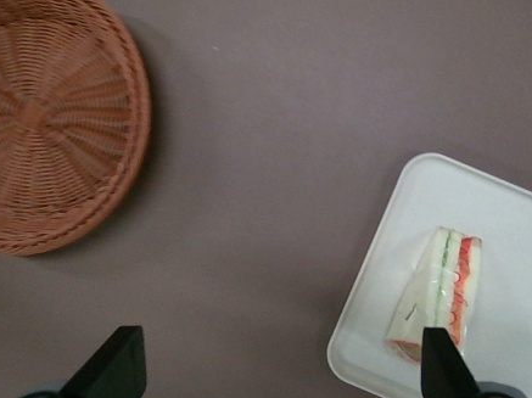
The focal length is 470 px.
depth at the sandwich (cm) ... 50.0
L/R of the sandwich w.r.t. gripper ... right
